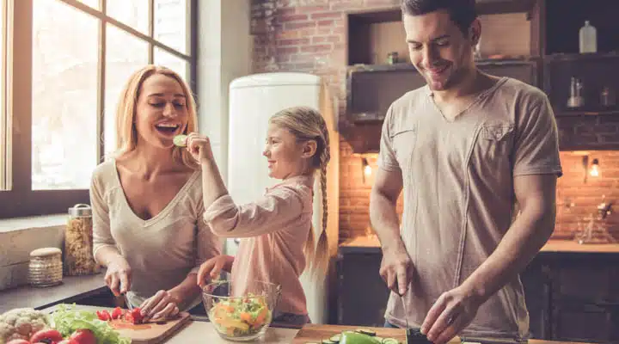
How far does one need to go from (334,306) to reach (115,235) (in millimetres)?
2580

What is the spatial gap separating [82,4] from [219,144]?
1.46m

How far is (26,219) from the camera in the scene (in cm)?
227

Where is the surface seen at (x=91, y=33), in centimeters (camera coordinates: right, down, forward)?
(-119, -76, 278)

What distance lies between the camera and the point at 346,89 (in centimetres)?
360

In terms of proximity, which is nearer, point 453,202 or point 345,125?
point 453,202

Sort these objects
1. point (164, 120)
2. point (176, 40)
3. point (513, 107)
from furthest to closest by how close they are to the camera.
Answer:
point (176, 40) → point (164, 120) → point (513, 107)

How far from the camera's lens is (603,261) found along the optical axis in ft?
9.95

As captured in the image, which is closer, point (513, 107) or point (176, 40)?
point (513, 107)

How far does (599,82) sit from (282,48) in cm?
234

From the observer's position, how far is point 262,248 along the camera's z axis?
57.5 inches

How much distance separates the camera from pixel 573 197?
12.0 ft

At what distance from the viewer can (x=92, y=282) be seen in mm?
2033

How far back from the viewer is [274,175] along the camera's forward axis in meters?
1.59

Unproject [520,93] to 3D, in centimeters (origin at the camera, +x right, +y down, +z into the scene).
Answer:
(55, -20, 132)

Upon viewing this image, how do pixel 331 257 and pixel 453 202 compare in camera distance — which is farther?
pixel 331 257

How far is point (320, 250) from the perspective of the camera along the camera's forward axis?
1735mm

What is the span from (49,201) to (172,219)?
126cm

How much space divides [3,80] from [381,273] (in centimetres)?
186

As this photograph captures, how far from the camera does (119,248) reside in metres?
1.60

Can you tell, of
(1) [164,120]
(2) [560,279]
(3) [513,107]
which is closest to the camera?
(3) [513,107]

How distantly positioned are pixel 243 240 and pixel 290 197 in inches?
8.4

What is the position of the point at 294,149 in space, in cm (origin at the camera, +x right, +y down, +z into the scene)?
(-5, -7, 156)
